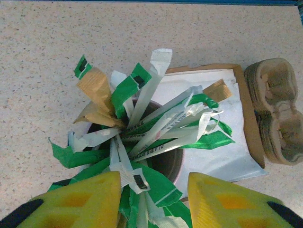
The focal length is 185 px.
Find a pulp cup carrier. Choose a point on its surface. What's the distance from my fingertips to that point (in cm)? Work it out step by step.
Where the fingertips would meet: at (154, 181), depth ≈ 9.3 cm
Pulp cup carrier: at (277, 111), depth ≈ 36.5 cm
Forward = object depth - fingertip depth = 36.5 - 9.3 = 27.2 cm
Right of the fingertips ≈ 25.0 cm
Down from the fingertips ≈ -3.8 cm
Total distance = √(forward² + right² + down²) = √(27.2² + 25.0² + (-3.8)²) = 37.1 cm
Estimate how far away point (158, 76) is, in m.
0.138
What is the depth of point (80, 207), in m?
0.060
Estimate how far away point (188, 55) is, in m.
0.397
